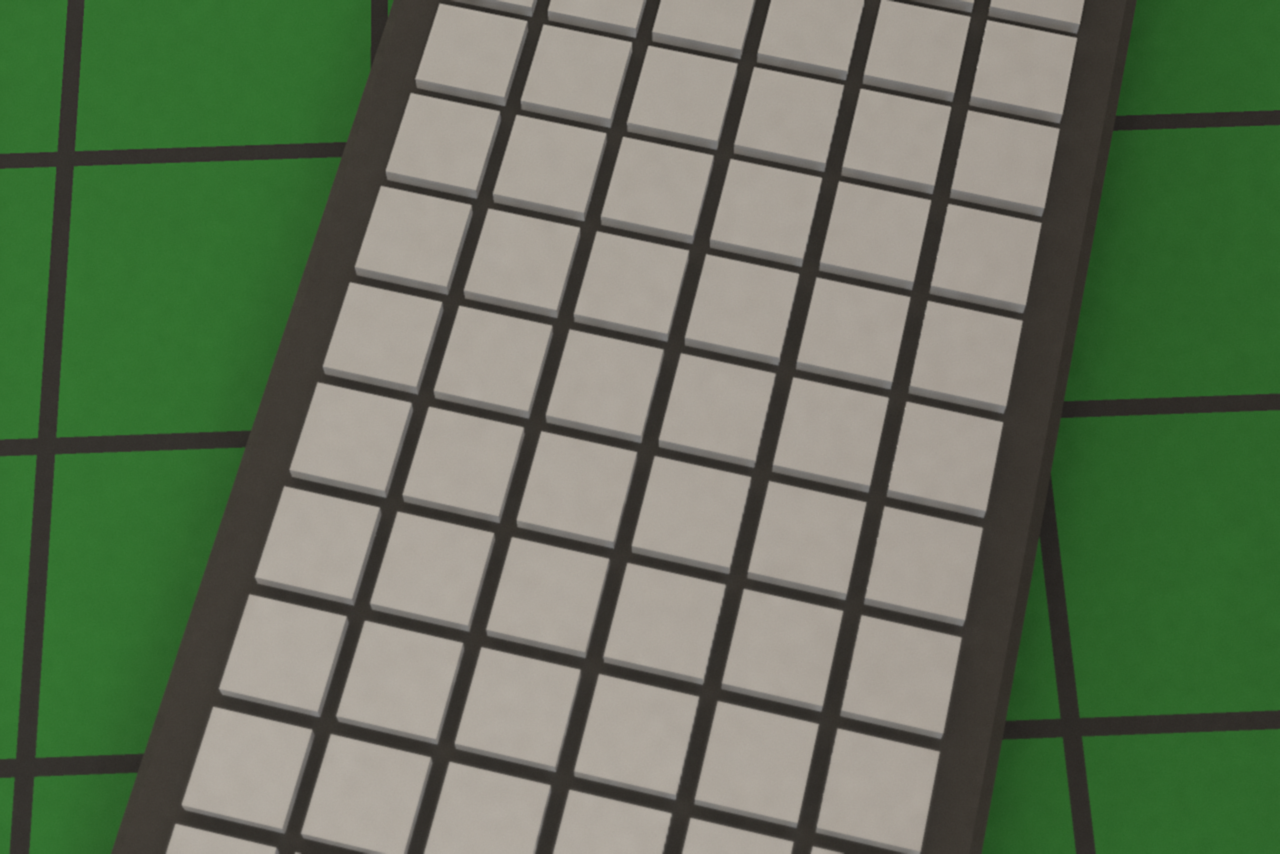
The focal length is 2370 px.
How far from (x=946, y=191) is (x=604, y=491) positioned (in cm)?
8.2

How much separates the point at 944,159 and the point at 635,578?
95mm

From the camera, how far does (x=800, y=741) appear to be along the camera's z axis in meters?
0.366

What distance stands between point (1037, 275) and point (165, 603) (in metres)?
0.156

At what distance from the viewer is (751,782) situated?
1.191ft

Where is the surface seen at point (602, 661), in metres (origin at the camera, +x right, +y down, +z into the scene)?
(-0.006, 0.037, 0.374)

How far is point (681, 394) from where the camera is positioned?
1.277ft

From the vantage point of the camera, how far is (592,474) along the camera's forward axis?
0.384 meters

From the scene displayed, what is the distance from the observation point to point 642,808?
0.361m

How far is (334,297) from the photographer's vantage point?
40.0cm

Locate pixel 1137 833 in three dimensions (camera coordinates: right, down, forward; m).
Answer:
(0.079, 0.065, 0.377)

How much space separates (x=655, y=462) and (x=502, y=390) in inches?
1.11

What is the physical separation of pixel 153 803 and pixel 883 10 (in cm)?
18.5

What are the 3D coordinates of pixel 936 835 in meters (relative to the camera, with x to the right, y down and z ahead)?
(0.045, 0.063, 0.363)

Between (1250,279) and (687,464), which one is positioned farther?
(1250,279)

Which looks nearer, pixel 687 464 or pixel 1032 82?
pixel 687 464

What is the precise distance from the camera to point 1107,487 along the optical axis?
401 millimetres

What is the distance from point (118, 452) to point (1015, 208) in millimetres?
159

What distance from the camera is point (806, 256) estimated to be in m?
0.403

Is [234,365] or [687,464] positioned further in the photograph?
[234,365]

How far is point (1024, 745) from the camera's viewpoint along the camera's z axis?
0.383m
